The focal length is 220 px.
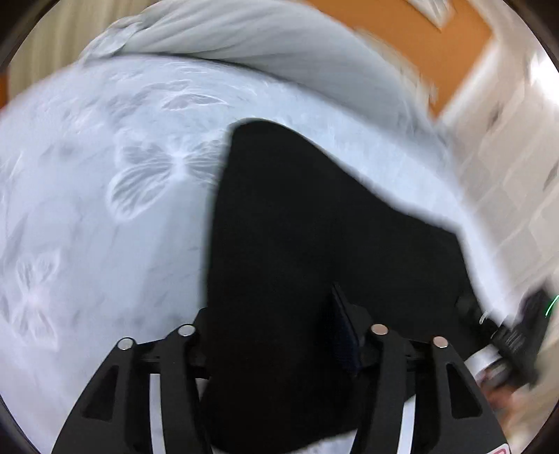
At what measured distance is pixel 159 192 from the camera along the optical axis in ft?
0.53

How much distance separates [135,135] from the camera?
18.5 centimetres

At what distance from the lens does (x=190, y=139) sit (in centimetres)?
21.8

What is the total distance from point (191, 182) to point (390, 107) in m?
0.71

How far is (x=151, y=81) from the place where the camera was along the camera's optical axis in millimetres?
275

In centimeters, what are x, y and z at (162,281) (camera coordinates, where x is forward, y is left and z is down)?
(12.5, 7.7, 3.0)

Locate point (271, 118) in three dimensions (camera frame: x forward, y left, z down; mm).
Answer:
(336, 15, -201)

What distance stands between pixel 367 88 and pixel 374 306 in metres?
0.66

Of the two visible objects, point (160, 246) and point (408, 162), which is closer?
point (160, 246)

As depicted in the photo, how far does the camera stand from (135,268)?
0.12m

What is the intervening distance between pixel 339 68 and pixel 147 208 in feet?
2.02

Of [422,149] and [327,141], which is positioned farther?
[422,149]

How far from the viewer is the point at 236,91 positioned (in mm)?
363

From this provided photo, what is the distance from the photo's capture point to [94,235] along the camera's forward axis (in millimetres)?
115

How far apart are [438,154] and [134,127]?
3.840 ft

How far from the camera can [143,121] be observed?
0.20 meters

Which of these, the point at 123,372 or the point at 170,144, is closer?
the point at 123,372
